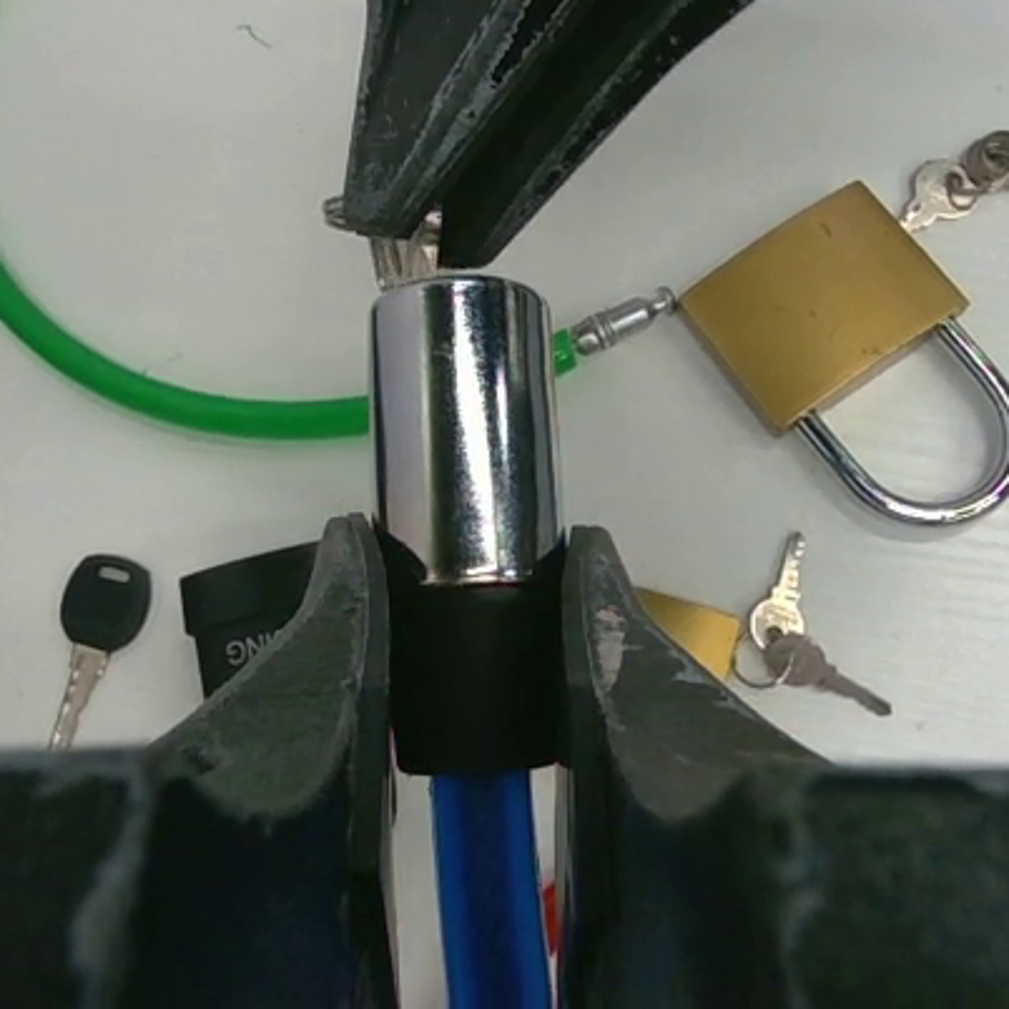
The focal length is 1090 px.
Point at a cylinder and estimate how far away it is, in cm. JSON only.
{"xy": [460, 332], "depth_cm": 13.2}
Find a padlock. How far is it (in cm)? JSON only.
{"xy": [822, 304], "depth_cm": 31.0}
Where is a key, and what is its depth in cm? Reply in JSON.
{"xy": [1000, 161], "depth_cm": 33.0}
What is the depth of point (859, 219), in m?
0.32
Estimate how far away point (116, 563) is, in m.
0.33
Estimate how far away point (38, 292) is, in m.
0.37
